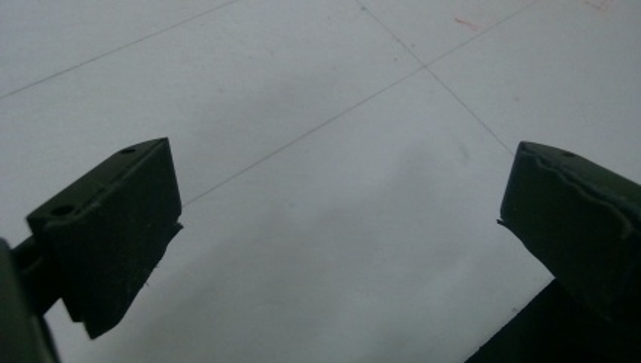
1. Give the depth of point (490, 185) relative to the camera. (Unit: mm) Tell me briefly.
The depth of point (490, 185) is 141 millimeters.
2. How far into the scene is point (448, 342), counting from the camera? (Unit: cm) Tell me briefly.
The range from the camera to point (448, 342) is 11.4 centimeters.
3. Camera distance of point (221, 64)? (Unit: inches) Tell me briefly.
The z-distance from the camera to point (221, 64) is 6.2 inches.
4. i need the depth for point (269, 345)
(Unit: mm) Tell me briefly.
Seen from the camera, point (269, 345) lies at a depth of 110 millimeters.
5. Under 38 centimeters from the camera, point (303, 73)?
Yes.
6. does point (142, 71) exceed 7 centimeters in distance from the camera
Yes.
